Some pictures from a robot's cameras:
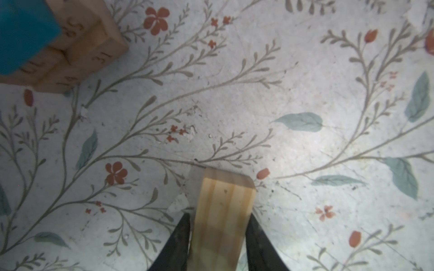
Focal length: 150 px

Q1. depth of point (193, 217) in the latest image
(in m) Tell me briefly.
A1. Its depth is about 0.100 meters.

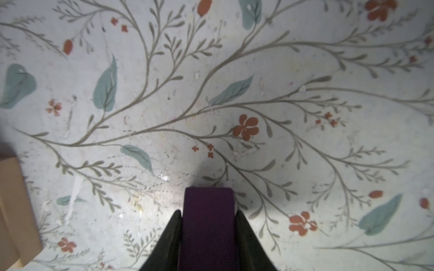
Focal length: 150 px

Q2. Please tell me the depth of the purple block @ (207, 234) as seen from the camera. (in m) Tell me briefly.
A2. It's 0.080 meters away.

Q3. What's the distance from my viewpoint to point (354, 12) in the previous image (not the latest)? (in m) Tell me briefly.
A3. Looks like 0.077 meters.

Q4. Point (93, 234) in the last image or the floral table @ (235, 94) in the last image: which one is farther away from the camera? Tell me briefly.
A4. Point (93, 234) in the last image, it's more distant.

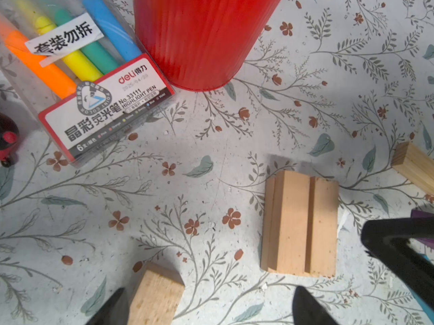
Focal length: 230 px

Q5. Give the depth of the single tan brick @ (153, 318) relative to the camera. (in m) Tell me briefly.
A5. I'd say 0.144 meters.

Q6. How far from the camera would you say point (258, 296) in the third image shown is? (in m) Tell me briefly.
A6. I'd estimate 0.194 meters.

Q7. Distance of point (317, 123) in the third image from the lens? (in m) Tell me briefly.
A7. Maybe 0.245 meters.

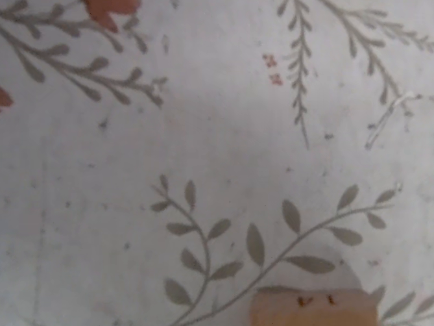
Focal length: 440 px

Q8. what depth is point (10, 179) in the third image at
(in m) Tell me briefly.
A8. About 0.160 meters from the camera.

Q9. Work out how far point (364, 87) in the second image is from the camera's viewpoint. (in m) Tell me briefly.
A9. About 0.087 meters from the camera.

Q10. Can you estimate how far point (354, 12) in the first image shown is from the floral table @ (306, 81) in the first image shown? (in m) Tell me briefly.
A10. It's about 0.038 meters.

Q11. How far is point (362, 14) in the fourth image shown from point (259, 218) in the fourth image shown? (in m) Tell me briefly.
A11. Estimated: 0.046 meters.

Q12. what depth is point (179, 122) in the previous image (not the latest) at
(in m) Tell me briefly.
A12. Close to 0.204 meters.

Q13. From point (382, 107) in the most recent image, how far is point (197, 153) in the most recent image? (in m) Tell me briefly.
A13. My estimate is 0.040 meters.

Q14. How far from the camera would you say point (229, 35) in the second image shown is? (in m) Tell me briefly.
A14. The camera is 0.086 meters from point (229, 35) in the second image shown.

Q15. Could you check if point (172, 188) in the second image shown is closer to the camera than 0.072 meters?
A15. nope

